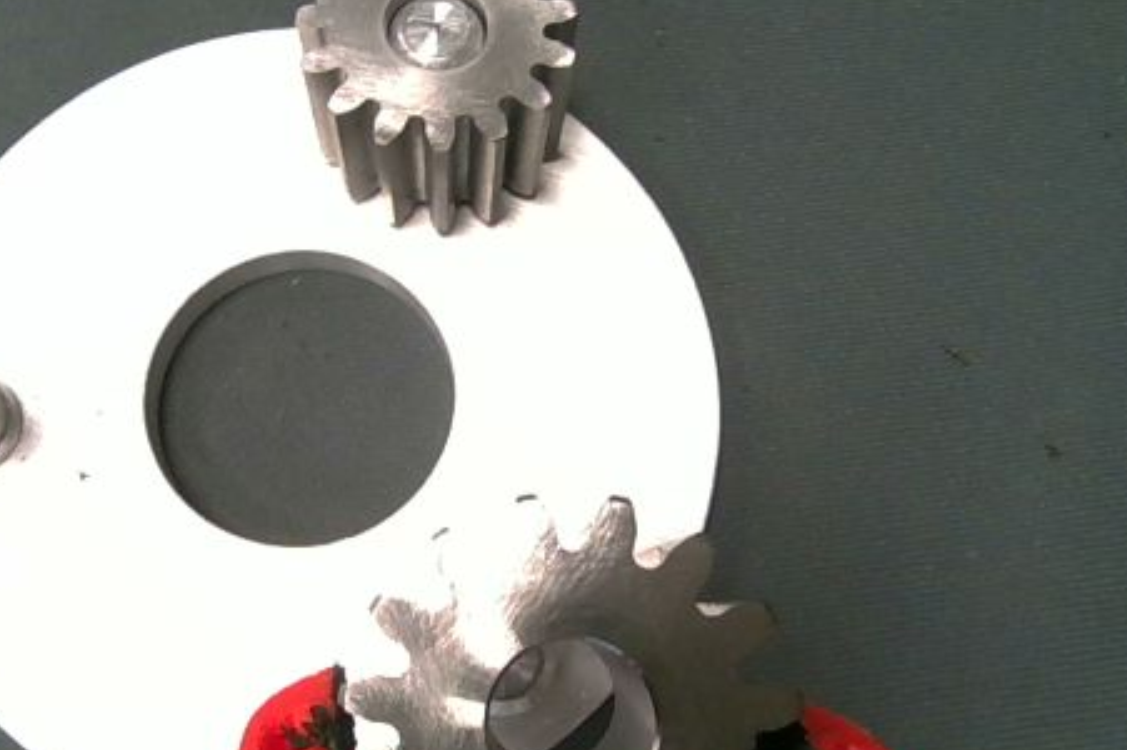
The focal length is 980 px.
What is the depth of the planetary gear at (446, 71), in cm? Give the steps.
Real size ≈ 3.8 cm
Endpoints: (303, 63), (567, 79)
Size in the image = √((567 − 303)² + (79 − 63)²) = 264 px
Distance = focal length × real size ÷ size in the image = 980 × 3.8 ÷ 264 = 14.1 cm
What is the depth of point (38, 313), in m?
0.155
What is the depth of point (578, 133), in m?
0.162
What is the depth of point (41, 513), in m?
0.148
